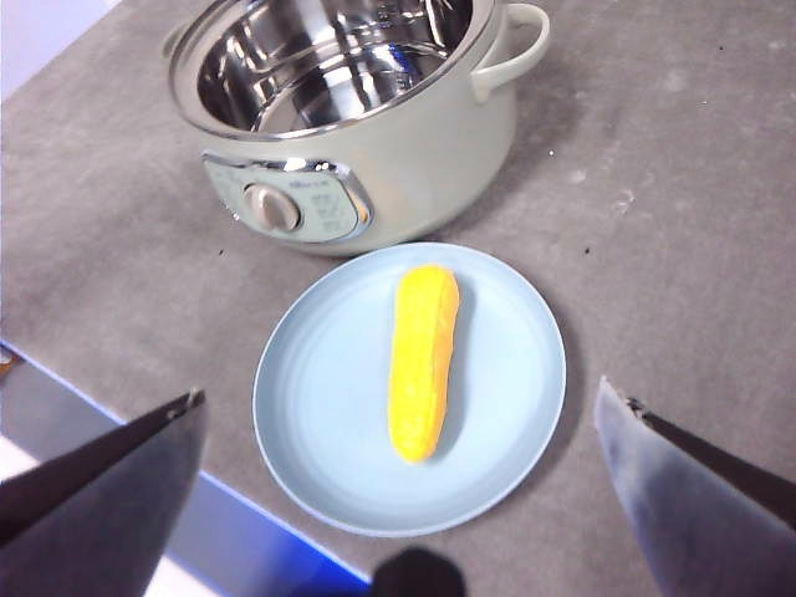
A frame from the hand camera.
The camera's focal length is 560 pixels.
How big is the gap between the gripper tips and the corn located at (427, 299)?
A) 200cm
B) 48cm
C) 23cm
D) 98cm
C
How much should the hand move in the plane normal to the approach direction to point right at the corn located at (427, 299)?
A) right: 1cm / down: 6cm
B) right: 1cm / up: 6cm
A
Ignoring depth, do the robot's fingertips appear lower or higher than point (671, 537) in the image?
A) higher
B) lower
A
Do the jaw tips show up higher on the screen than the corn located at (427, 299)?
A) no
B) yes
A
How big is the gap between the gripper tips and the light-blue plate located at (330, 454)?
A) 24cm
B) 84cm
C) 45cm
A
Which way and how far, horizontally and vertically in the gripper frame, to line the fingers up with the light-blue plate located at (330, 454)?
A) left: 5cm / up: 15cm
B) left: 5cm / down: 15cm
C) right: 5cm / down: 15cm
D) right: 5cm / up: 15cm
B
